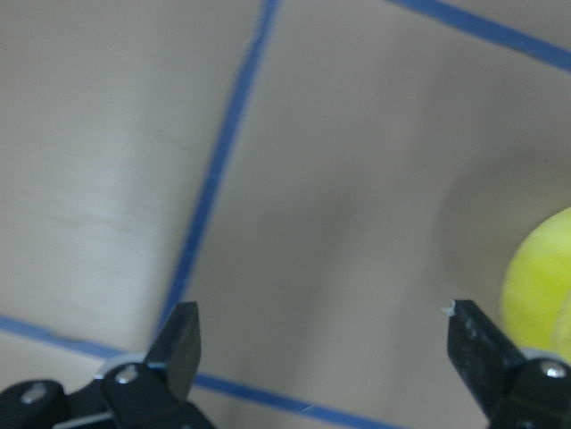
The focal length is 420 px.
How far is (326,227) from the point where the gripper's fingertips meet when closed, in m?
0.090

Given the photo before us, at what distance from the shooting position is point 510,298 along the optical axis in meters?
0.251

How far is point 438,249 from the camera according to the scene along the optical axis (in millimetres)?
248

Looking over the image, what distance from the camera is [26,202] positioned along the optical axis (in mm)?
238

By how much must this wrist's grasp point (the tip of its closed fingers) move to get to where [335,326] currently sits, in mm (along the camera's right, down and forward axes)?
(15, 31, 98)

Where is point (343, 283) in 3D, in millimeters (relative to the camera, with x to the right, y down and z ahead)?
(30, 43, 251)

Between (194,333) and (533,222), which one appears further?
(533,222)

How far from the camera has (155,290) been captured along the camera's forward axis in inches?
9.84

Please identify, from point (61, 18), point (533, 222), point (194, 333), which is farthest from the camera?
point (533, 222)

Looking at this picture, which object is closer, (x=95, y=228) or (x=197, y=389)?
(x=95, y=228)

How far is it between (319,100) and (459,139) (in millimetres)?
82

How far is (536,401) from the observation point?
0.089 meters

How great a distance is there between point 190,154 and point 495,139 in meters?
0.172

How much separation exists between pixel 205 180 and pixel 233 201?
1.9cm

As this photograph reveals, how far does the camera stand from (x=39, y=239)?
9.55 inches

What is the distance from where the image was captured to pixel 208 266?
24.8 cm

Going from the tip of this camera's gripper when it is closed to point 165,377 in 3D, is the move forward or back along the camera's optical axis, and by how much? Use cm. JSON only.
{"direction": "back", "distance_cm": 5.0}

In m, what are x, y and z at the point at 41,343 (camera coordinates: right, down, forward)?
(-0.154, 0.080, 0.255)

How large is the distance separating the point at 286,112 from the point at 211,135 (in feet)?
0.145

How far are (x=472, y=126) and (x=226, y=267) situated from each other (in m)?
0.162

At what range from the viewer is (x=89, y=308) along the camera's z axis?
252 mm

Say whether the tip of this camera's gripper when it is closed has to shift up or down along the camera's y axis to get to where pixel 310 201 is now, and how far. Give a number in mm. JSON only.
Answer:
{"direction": "up", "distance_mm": 45}

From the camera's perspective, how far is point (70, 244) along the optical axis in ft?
0.799

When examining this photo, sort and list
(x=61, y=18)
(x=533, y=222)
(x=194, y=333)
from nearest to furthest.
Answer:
(x=194, y=333) → (x=61, y=18) → (x=533, y=222)

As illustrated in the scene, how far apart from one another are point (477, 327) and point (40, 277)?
23.9 cm

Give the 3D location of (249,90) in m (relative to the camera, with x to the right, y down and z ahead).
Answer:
(-0.024, -0.067, 0.228)
